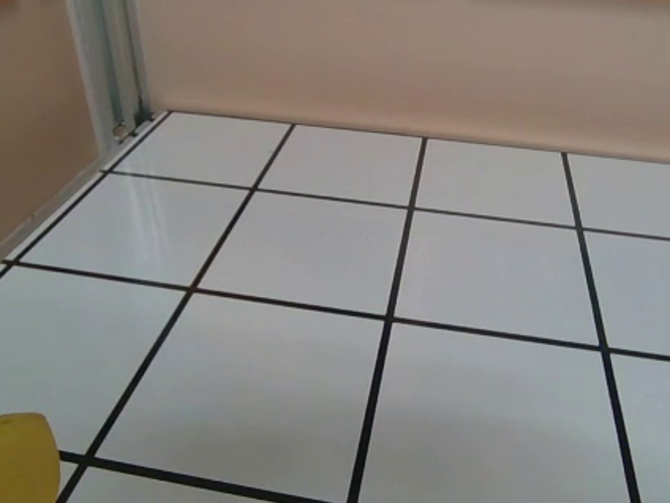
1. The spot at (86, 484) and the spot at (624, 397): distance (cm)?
21.3 cm
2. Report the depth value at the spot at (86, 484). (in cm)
22.8 cm
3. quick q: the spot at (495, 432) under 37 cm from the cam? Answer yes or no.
yes
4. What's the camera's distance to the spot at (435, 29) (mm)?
448 mm
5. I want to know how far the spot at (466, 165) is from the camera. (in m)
0.423 m
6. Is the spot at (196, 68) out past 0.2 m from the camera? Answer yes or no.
yes
